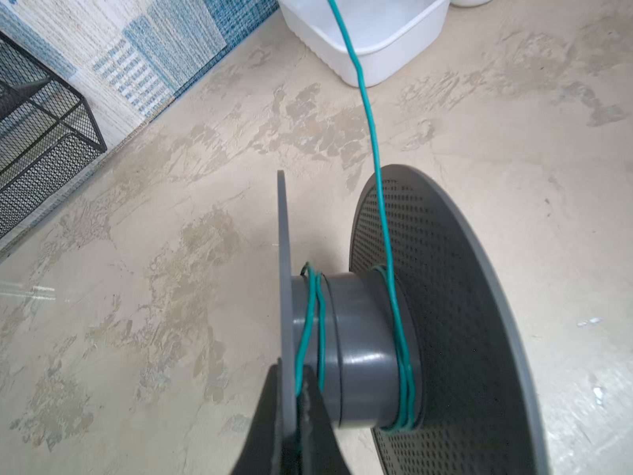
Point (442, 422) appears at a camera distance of 108 millimetres.
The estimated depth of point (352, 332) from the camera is 127 millimetres.
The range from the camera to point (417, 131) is 321 millimetres.
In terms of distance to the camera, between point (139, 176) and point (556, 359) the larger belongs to point (139, 176).
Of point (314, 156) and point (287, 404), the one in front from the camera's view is point (287, 404).
